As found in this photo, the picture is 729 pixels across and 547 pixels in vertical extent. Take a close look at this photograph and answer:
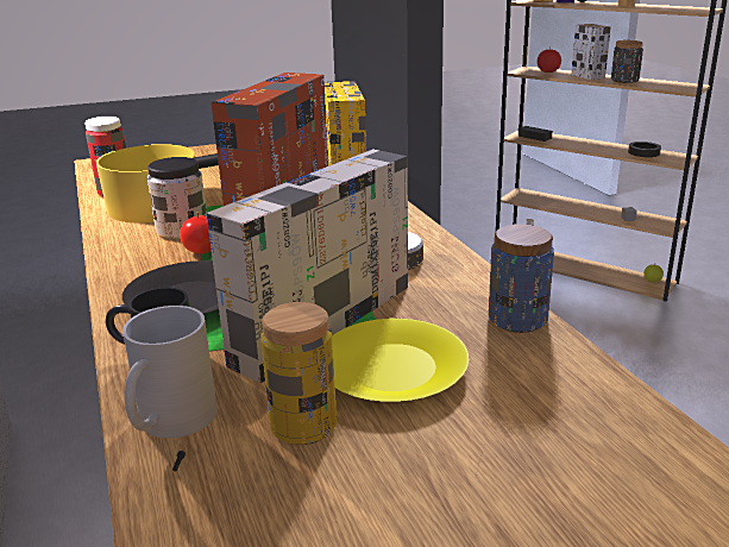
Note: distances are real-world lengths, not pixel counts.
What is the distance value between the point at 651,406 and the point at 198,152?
1.23m

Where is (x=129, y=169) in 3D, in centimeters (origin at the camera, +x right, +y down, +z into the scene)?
(-44.9, -19.9, 140.3)

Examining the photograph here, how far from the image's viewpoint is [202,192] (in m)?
1.22

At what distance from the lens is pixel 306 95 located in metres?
0.93

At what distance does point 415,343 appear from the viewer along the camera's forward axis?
2.931 feet

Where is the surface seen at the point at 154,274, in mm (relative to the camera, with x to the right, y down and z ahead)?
(-304, 1, 1067)

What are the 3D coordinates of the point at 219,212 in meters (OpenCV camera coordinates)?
(-0.155, -0.066, 0.784)

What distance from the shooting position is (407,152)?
2055 millimetres

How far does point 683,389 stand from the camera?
188.3cm

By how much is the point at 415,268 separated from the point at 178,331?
422 mm

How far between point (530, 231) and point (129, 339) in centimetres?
49.1

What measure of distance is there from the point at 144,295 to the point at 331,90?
1.910ft

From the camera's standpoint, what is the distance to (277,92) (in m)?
0.88

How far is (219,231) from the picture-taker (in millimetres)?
782

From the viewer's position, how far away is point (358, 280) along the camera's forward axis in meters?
0.94

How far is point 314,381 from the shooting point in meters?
0.70

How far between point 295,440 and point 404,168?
401 mm

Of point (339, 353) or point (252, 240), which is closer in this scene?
point (252, 240)

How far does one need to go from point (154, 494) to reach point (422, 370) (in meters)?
0.32
